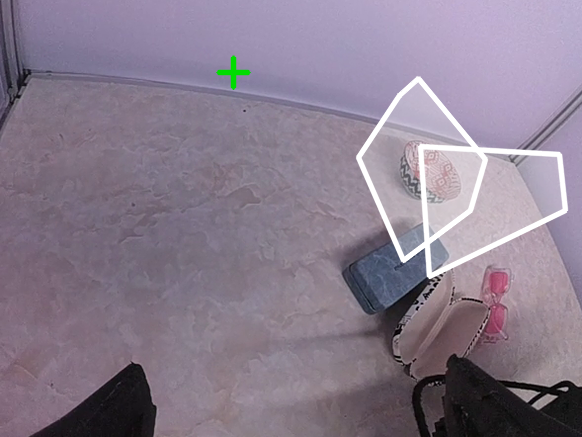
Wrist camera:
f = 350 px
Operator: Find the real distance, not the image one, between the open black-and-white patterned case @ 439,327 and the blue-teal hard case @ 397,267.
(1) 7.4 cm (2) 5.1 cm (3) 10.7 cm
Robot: 3
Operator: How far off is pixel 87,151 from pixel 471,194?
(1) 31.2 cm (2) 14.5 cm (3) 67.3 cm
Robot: 3
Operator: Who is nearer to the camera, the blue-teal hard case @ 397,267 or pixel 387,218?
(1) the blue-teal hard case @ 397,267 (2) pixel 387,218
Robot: 1
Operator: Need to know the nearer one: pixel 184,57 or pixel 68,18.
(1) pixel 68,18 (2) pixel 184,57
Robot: 1
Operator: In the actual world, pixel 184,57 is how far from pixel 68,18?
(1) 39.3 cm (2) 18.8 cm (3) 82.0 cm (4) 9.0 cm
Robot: 2
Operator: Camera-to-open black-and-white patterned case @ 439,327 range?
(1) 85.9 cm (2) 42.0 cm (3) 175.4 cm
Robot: 2
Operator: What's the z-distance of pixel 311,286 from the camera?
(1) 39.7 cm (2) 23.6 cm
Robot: 1
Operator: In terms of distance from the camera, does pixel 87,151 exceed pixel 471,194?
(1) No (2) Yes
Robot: 1
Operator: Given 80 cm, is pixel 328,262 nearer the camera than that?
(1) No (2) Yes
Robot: 2
